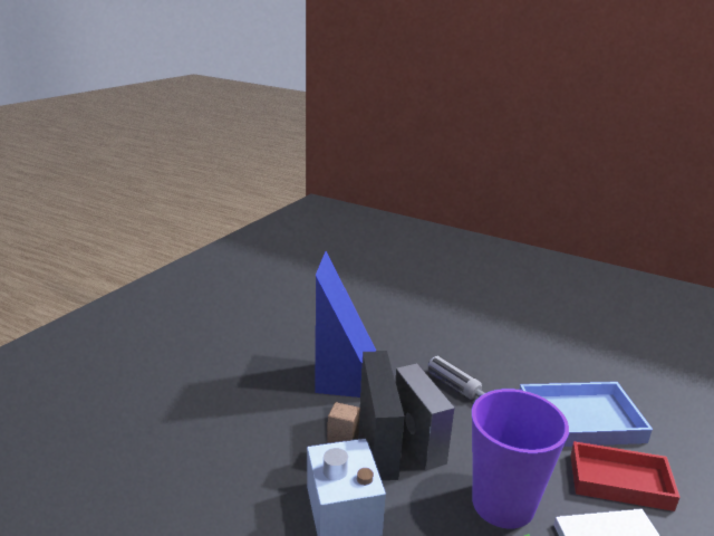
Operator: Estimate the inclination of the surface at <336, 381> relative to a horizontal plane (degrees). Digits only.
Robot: 90
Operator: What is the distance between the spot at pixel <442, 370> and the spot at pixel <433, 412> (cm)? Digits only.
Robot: 14
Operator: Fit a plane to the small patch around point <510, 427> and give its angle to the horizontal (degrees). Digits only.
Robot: 83
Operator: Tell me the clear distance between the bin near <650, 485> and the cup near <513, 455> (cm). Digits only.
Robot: 4
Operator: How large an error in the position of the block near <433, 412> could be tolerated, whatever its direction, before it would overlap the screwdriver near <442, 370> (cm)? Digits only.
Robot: 6
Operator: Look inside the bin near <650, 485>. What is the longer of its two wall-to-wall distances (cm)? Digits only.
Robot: 8
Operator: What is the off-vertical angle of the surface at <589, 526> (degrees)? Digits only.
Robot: 90
